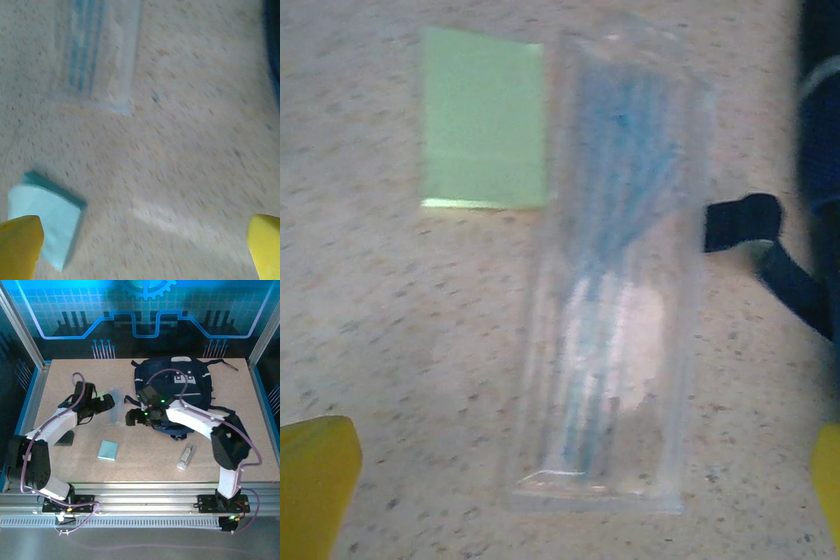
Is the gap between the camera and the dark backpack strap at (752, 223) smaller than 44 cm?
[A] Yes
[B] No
A
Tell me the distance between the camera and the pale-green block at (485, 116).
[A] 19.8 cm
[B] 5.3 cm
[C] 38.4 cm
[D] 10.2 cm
A
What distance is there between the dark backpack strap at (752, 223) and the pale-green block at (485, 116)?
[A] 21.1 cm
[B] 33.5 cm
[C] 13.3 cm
C
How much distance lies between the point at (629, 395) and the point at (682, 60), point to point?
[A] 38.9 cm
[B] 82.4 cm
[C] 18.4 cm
C
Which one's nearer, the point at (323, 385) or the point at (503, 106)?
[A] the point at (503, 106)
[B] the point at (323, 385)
B
